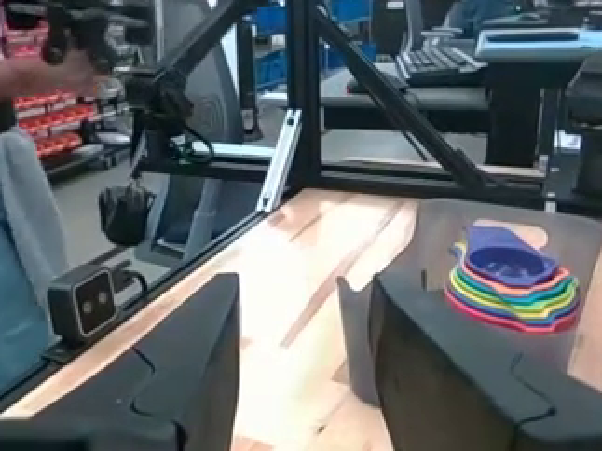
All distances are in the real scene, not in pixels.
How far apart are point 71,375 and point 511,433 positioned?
0.421 m

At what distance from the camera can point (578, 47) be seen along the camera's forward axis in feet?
3.262

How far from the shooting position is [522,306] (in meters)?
0.385

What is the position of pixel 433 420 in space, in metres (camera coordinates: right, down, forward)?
(0.018, 0.028, 0.088)

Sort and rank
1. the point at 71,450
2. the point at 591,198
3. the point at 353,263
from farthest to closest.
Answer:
the point at 591,198, the point at 353,263, the point at 71,450

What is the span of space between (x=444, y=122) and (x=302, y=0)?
0.460 m

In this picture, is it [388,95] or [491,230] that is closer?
[491,230]

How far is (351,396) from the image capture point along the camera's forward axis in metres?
0.412

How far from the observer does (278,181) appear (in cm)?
77.2

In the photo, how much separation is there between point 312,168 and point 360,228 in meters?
0.174

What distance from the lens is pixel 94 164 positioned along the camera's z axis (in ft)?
12.614

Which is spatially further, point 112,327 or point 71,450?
point 112,327

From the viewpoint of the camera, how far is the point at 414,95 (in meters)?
1.135

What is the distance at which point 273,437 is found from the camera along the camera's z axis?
37.5cm

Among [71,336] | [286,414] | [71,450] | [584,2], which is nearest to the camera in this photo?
[71,450]

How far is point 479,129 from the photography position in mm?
1107

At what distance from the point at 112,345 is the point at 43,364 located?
0.175 ft

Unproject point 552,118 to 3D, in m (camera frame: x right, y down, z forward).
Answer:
(0.426, -0.184, 1.055)

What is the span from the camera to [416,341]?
9.0cm

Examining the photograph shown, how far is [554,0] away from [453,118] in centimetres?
60.8

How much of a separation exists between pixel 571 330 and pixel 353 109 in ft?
2.516

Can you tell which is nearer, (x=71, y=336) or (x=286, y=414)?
(x=286, y=414)

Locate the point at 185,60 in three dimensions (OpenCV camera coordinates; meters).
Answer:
(-0.172, -0.244, 0.871)
